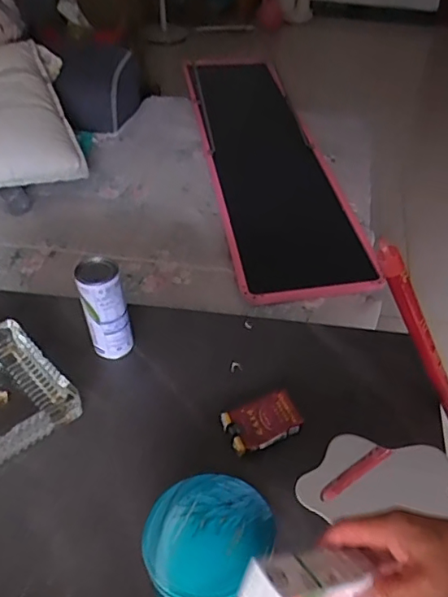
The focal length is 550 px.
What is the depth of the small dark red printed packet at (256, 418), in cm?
66.3
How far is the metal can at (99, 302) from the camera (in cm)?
70.2
